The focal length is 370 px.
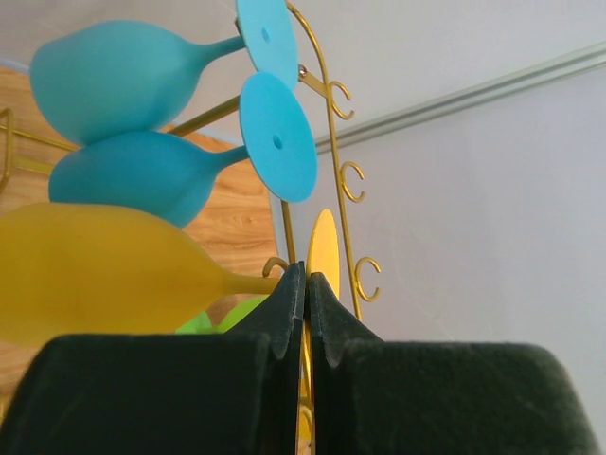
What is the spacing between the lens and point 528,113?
2.164 feet

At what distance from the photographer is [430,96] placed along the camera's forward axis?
69.7 centimetres

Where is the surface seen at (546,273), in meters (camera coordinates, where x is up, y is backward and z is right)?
(-0.075, -0.648, 0.422)

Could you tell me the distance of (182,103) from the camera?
26.2 centimetres

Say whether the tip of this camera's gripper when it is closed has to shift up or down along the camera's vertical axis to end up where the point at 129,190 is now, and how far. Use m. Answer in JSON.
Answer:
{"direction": "up", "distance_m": 0.043}

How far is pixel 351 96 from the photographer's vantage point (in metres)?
0.643

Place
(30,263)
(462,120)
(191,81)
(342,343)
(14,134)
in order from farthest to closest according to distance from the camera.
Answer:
1. (462,120)
2. (14,134)
3. (191,81)
4. (30,263)
5. (342,343)

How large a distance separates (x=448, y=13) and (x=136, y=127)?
40.6 centimetres

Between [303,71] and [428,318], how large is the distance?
0.611 metres

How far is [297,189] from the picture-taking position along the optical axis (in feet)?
0.705

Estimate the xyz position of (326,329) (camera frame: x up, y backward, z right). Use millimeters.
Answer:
(-23, -85, 4)

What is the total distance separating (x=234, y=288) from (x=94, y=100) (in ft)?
0.558

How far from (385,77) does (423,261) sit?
0.361m

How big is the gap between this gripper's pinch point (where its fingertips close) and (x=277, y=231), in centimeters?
68.7

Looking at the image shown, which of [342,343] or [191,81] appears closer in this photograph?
[342,343]

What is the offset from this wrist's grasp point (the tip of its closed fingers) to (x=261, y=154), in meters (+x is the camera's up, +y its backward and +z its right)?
(0.058, -0.040, -0.023)

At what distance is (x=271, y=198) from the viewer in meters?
0.852

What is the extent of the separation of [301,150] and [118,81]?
0.125m

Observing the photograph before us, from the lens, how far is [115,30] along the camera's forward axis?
23.6 centimetres

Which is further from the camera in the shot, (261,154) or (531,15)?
(531,15)

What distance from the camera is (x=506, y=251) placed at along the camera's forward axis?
0.678m

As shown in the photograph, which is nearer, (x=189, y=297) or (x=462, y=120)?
(x=189, y=297)

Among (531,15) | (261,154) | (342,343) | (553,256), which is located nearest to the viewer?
(342,343)

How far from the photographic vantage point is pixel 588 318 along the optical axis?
61.9 centimetres

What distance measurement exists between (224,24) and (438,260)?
0.560m

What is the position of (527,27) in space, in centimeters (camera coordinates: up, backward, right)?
(28.8, -52.0, 31.2)

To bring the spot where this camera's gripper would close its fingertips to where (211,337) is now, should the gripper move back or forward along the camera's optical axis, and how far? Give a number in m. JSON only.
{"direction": "back", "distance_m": 0.114}
